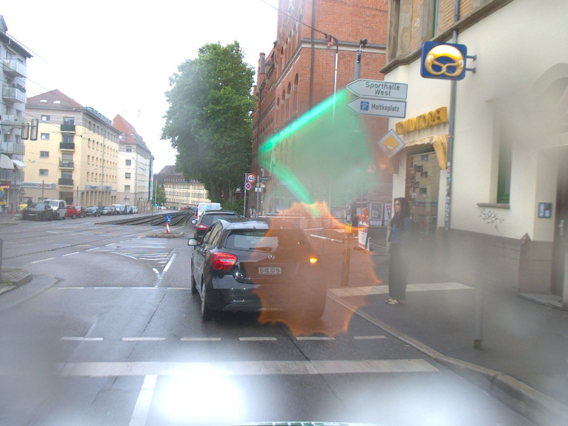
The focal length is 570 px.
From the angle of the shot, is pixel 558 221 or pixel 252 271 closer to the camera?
pixel 252 271

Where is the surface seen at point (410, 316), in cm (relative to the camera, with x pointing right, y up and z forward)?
(186, -146, 849)

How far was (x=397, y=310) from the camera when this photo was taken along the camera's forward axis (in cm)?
920

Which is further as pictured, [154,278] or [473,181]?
[154,278]

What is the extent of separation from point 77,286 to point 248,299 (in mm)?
5249

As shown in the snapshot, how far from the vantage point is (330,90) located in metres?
37.9

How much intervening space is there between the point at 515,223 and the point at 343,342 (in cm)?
443

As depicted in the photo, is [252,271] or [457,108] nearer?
[252,271]

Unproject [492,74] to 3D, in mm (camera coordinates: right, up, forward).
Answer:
(3972, 2509, 10967)

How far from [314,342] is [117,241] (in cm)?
1967

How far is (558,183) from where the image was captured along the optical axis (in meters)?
9.61

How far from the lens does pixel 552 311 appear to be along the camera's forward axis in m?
8.14

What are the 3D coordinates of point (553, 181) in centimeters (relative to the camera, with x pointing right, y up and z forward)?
(447, 50, 961)

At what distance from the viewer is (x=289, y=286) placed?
7.55m

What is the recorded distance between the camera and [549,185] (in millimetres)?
9599

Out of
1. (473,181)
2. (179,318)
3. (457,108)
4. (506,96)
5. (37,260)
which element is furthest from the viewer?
(37,260)

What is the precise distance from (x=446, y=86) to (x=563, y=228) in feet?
15.7

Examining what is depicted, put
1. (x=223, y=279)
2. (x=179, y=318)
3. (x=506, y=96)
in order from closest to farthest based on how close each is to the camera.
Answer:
(x=223, y=279), (x=179, y=318), (x=506, y=96)

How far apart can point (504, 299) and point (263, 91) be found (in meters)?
70.5

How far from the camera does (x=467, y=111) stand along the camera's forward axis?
12.0 m

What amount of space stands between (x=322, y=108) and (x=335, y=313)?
30.6m

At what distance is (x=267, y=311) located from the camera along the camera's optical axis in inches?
294

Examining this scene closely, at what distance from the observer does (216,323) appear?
761cm
